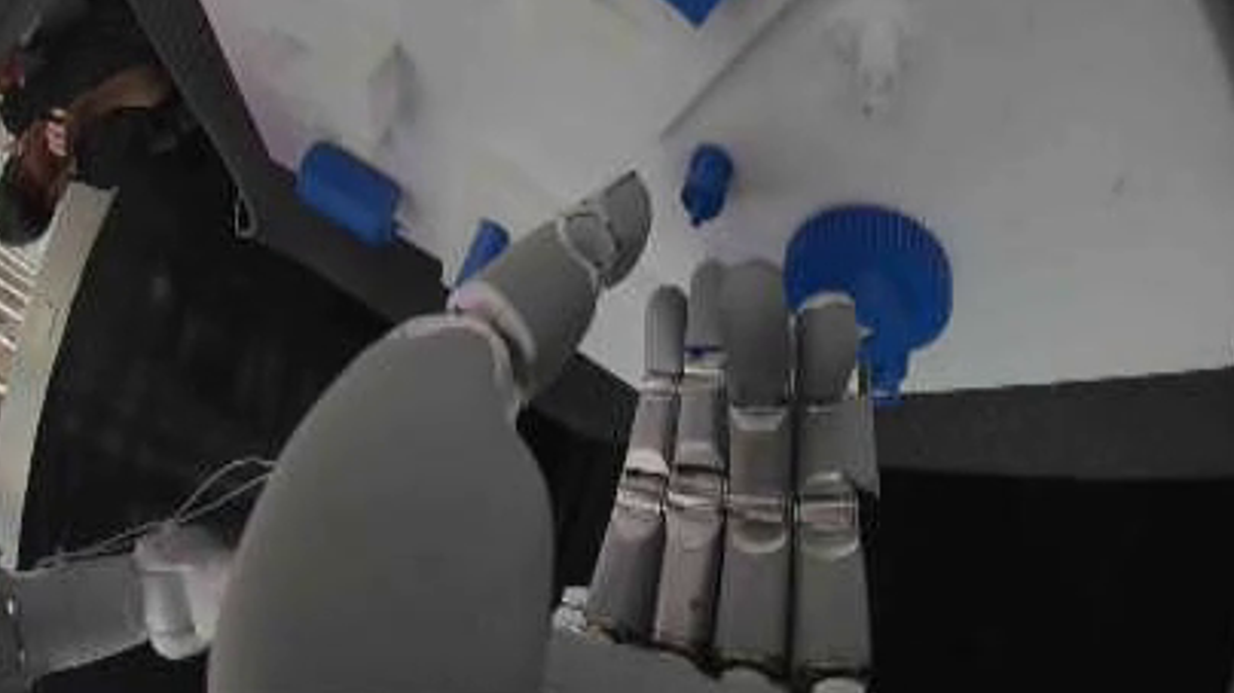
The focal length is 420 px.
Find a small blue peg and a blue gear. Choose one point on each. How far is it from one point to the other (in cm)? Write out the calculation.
Small blue peg: at (707, 181), depth ~ 11.3 cm
Blue gear: at (865, 288), depth ~ 10.8 cm
Offset across the image ~ 5.7 cm
Depth offset = 11.3 - 10.8 = 0.5 cm
Distance = sqrt(offset across the image**2 + depth offset**2) = sqrt(5.7**2 + 0.5**2) = 5.7 cm
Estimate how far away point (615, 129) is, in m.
0.125
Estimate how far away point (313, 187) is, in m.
0.202
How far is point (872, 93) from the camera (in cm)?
6.6
